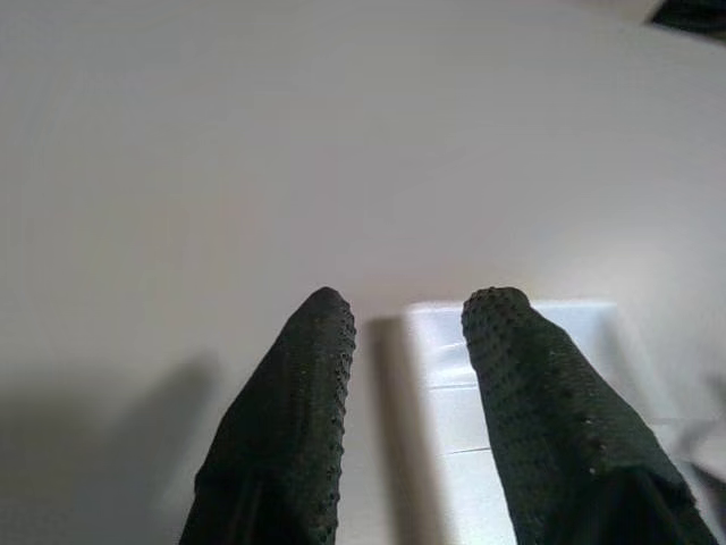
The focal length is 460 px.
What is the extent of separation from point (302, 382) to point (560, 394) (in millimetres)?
37

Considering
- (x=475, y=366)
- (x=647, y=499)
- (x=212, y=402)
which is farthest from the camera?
(x=212, y=402)

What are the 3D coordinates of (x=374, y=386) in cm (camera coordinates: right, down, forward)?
(0.3, 4.7, 19.2)

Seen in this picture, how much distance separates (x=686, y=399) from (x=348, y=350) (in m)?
0.248

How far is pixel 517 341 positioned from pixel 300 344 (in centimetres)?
3.6

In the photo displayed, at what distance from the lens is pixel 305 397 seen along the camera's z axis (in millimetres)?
65

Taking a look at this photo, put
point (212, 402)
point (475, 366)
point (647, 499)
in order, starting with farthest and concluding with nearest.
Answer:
point (212, 402) → point (475, 366) → point (647, 499)

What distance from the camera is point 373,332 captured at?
0.677ft

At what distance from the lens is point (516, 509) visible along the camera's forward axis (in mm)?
70

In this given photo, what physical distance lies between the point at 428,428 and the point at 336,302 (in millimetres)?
103

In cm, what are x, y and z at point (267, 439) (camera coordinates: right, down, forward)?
(-1.3, 2.2, 6.0)

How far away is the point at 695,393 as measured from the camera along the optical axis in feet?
0.833

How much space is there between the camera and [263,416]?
0.208ft

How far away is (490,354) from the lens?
0.278 ft

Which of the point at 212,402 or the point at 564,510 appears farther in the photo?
the point at 212,402

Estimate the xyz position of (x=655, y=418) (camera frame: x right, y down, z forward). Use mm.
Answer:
(151, 75, 239)

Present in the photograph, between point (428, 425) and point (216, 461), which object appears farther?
point (428, 425)

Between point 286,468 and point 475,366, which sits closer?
point 286,468

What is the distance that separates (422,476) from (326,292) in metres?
0.108

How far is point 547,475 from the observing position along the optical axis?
62mm

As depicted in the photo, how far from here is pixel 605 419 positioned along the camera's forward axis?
0.200 feet

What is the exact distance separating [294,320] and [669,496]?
0.202 feet

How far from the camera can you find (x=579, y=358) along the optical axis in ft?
0.233
